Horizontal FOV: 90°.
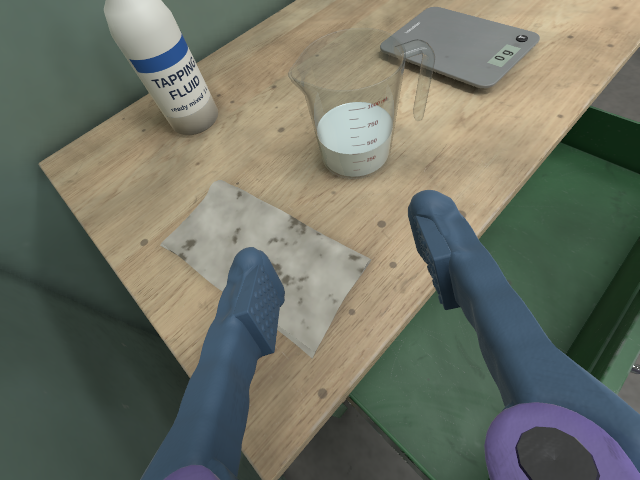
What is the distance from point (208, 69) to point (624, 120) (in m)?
0.76

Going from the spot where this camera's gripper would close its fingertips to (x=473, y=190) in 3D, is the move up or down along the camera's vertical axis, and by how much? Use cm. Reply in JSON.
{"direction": "up", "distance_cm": 6.9}

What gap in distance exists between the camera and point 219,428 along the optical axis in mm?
78

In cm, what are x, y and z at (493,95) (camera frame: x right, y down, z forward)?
(27.1, -22.6, 49.9)

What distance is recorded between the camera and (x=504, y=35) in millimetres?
543

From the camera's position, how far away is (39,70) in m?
0.51

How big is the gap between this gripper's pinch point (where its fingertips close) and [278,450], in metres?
0.26

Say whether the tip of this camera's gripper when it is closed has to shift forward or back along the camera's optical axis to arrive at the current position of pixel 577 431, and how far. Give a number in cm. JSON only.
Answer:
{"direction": "back", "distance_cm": 8.9}

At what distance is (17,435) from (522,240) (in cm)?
75.2

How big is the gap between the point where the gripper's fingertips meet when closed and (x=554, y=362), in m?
0.09

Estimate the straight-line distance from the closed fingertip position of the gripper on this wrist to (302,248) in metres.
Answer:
0.27

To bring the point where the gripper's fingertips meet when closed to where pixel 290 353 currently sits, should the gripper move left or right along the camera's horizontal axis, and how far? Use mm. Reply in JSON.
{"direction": "left", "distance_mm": 41}

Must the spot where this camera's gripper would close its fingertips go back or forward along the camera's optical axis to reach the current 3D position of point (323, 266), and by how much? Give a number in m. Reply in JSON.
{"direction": "forward", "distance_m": 0.251}

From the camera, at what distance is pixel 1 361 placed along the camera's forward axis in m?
0.45

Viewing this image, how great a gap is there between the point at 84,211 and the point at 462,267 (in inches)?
22.61

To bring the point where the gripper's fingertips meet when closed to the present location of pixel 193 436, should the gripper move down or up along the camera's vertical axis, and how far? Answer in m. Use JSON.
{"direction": "down", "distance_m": 0.040}

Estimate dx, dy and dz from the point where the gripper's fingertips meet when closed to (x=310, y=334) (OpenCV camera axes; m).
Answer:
(-0.019, 0.098, 0.210)

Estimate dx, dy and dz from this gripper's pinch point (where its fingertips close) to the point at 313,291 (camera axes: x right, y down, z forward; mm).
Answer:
(-17, 55, 236)

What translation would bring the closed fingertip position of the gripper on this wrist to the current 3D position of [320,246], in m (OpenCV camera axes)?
(-0.008, 0.003, 0.259)

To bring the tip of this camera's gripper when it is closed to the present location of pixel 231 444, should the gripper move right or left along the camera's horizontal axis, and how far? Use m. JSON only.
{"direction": "left", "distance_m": 0.031}
